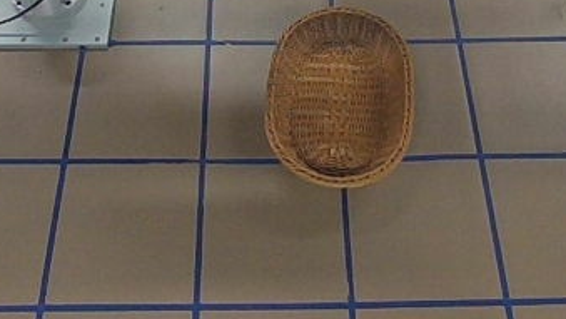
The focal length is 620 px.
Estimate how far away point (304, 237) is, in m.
0.998
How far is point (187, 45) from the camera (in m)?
1.179
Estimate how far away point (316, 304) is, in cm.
94.7
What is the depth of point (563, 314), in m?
0.934
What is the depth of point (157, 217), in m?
1.015
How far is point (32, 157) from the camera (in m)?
1.067
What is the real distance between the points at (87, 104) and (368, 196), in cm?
52.5
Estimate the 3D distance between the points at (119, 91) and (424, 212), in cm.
58.0
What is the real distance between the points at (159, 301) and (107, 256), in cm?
11.3
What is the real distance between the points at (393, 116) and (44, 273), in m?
0.623
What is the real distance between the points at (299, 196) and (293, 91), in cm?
19.0
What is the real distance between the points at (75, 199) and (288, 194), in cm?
35.5
